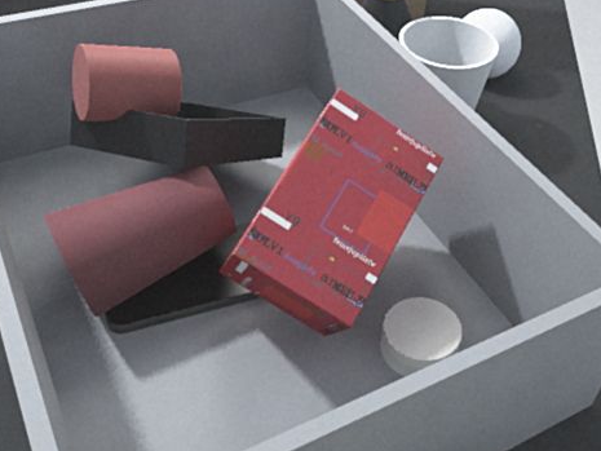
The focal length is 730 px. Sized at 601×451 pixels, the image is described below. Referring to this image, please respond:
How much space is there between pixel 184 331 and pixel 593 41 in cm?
244.7

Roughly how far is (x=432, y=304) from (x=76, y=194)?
0.290 meters

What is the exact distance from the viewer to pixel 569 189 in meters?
0.597

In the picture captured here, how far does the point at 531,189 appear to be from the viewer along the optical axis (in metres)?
0.425

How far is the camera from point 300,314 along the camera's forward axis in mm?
465

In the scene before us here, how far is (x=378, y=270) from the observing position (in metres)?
0.436

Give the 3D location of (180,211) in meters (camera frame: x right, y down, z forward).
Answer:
(-0.075, -0.009, 0.470)

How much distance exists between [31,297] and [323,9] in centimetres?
32.0

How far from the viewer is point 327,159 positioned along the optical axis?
445mm

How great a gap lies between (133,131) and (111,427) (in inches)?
7.34

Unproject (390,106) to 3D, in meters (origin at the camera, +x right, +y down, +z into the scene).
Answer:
(0.069, -0.091, 0.555)

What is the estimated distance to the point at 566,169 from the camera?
24.24 inches

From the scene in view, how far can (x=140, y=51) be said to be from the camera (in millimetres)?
495

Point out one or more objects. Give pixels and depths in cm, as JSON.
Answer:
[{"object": "cup", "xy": [140, 234], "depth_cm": 46.1}, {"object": "box", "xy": [334, 216], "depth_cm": 43.8}, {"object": "cylinder", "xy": [124, 82], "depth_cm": 48.0}, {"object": "tray", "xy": [184, 136], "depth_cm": 47.1}]

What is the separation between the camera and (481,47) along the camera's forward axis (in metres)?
0.626
